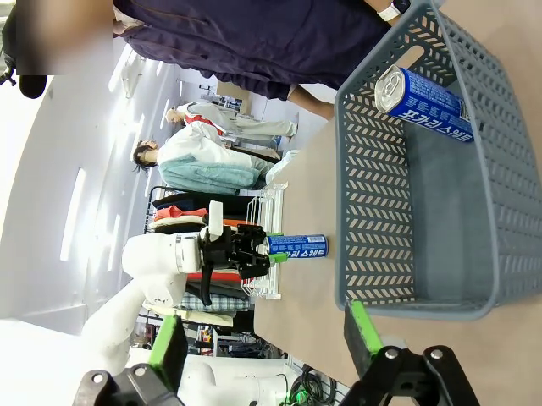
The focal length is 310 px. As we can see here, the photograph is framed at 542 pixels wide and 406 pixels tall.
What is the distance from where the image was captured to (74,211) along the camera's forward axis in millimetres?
3252

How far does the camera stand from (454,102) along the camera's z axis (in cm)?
30.0

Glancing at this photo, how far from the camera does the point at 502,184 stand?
0.640 feet

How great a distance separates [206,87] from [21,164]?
4.116 metres

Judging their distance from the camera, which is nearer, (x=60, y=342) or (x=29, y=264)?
(x=60, y=342)

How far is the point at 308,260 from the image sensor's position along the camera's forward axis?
793 millimetres

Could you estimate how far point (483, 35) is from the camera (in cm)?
29.2

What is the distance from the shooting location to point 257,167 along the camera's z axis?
2293mm

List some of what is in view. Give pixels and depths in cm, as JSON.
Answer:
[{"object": "dark grey lattice plastic basket", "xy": [373, 211], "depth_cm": 41.2}]

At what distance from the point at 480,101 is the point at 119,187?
492.1cm

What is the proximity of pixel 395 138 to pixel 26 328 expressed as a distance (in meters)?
2.696

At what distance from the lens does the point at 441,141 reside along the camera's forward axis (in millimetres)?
380

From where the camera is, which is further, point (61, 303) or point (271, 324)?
point (61, 303)

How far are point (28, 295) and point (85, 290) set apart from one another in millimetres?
1222

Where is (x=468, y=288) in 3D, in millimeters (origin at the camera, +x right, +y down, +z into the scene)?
(233, 95, 302)

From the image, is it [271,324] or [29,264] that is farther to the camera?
[29,264]

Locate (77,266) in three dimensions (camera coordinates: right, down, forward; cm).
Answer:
(-253.9, 75.7, 340.8)

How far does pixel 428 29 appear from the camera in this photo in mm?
288
